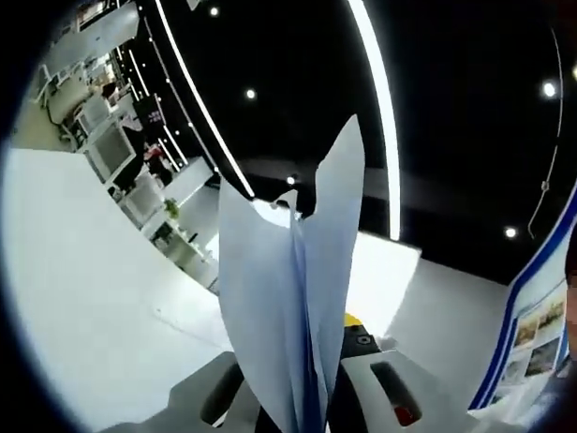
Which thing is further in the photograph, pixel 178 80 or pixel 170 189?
pixel 170 189

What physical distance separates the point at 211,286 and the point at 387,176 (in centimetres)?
331.3

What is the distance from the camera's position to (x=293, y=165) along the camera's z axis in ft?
11.178

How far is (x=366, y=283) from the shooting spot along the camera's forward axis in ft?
8.257

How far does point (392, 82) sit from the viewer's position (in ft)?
4.557

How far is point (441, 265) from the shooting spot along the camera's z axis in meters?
2.138

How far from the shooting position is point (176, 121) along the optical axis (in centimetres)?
496.2

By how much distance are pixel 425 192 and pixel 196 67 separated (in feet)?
15.037

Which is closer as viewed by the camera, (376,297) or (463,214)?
(463,214)

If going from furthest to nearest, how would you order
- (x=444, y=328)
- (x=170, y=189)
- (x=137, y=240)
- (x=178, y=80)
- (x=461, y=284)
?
(x=170, y=189), (x=178, y=80), (x=461, y=284), (x=444, y=328), (x=137, y=240)

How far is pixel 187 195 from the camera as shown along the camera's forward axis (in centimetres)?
534.1

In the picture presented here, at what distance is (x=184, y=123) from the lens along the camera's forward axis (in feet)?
15.802

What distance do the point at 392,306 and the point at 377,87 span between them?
2490mm

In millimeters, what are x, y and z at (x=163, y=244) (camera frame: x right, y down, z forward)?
(-2599, 569, 3466)

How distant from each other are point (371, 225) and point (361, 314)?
1482 mm

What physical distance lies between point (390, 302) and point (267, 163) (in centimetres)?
325.6

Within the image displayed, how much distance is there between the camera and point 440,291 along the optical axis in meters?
1.910

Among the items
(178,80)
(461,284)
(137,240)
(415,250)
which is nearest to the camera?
(137,240)

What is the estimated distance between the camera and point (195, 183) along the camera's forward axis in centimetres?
540.4

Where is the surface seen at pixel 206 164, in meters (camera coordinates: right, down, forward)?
(-2.495, -1.545, 5.465)

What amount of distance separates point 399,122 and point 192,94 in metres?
4.403

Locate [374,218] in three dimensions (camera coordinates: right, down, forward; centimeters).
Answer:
(135.3, 3.9, 292.5)

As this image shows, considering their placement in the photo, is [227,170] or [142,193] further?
[227,170]
